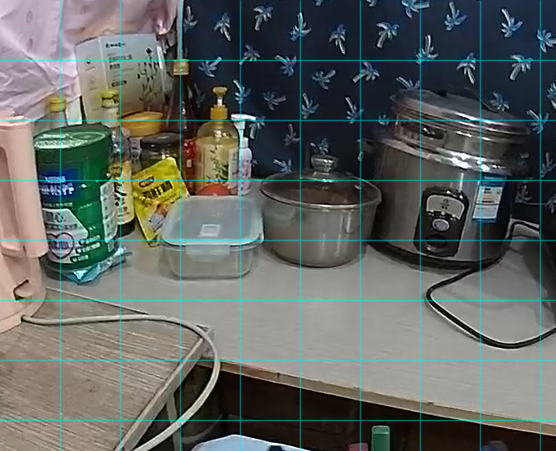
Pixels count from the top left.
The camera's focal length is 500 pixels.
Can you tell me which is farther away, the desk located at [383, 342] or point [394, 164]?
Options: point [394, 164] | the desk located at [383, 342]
point [394, 164]
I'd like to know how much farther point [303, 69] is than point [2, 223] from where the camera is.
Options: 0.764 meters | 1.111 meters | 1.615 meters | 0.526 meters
0.526 meters
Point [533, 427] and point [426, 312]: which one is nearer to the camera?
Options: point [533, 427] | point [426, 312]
point [533, 427]
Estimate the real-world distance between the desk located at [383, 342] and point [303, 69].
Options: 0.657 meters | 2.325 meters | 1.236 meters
0.657 meters
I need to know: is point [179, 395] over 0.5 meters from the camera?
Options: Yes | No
Yes
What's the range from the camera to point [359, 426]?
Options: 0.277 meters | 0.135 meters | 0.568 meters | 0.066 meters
0.568 meters
